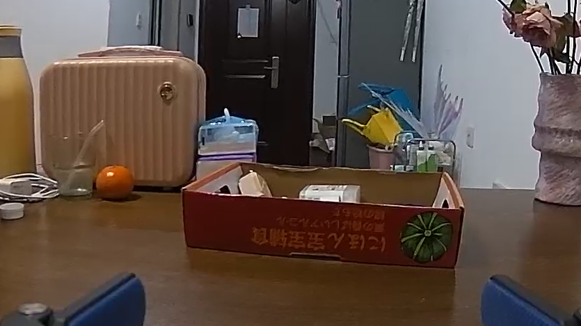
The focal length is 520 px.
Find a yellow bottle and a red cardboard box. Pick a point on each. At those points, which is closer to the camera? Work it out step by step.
Yellow bottle: pixel (5, 80), depth ≈ 86.5 cm
Red cardboard box: pixel (408, 218), depth ≈ 56.3 cm
Compare the depths: 56.3 < 86.5
Closer: red cardboard box
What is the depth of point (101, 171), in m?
0.82
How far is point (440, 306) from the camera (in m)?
0.47
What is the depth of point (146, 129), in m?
0.87
